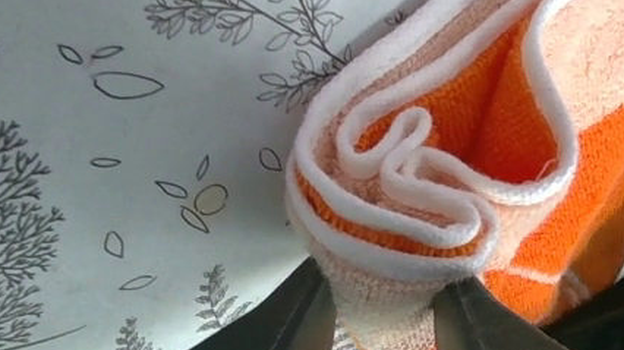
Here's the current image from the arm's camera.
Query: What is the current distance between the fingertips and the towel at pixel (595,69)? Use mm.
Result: 71 millimetres
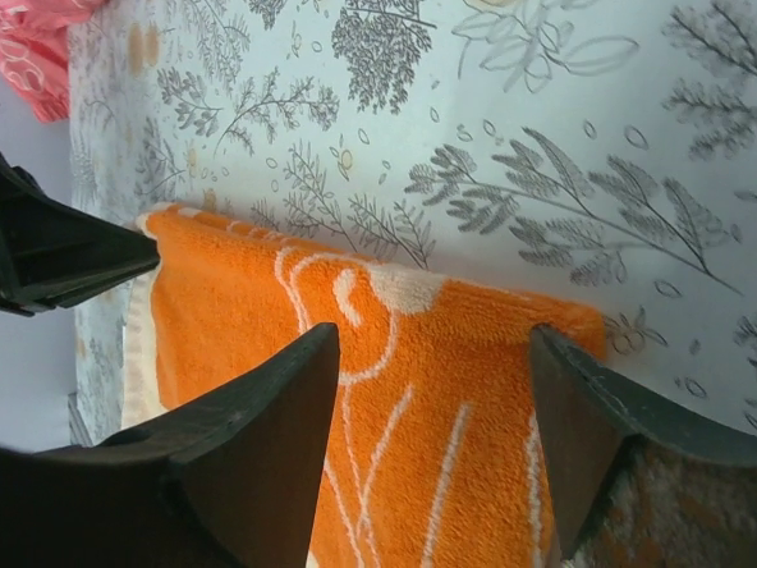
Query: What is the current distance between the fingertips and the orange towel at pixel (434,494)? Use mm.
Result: 53 millimetres
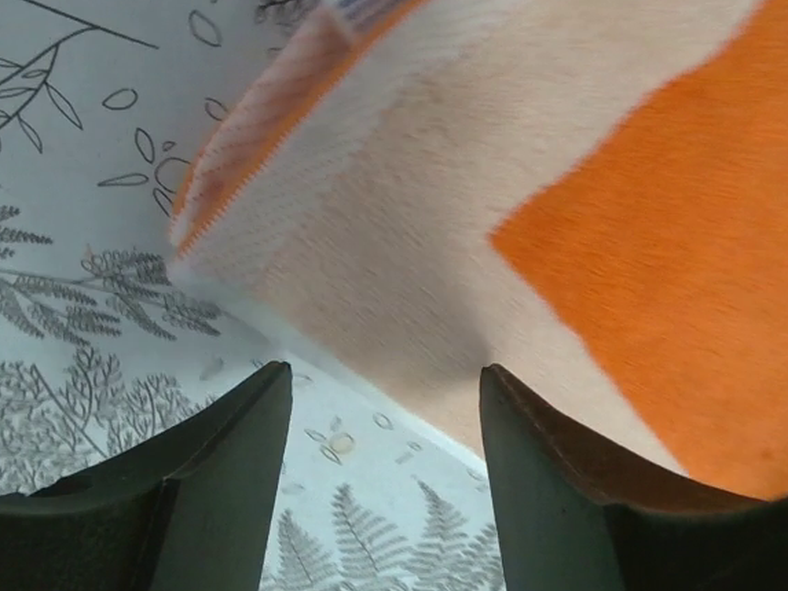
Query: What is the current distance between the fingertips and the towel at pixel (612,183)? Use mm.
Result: 75 millimetres
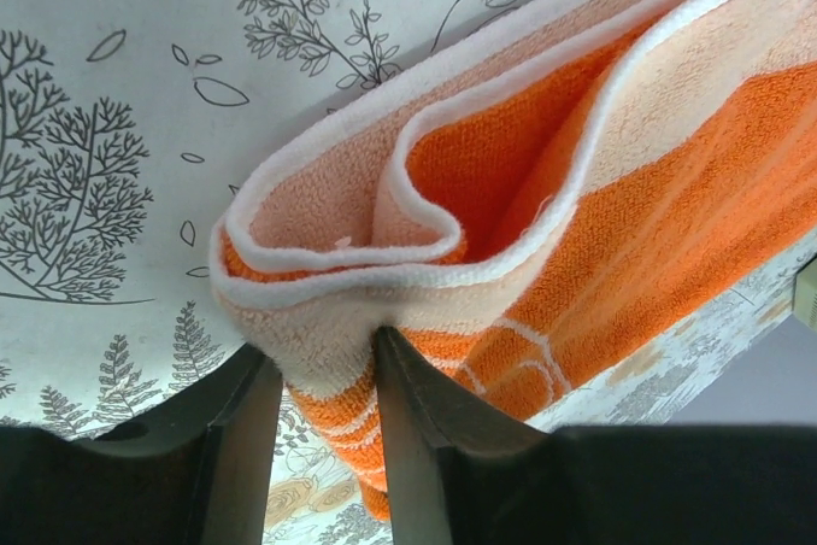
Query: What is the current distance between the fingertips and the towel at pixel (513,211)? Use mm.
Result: 62 millimetres
